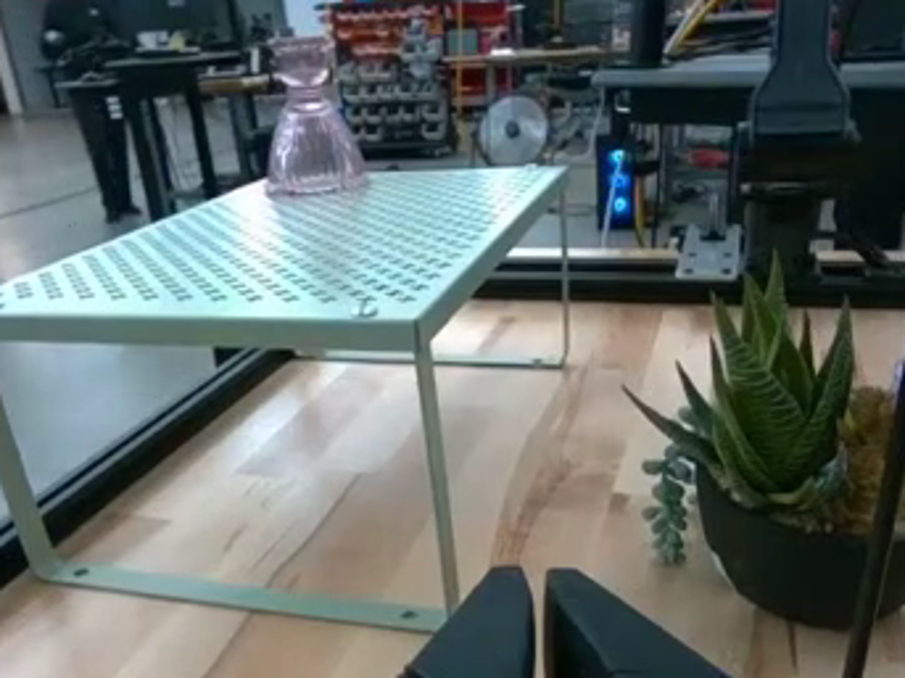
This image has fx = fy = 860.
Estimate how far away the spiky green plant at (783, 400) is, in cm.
33.5
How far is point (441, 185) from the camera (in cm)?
54.0
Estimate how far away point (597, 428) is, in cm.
53.6
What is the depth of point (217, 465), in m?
0.519
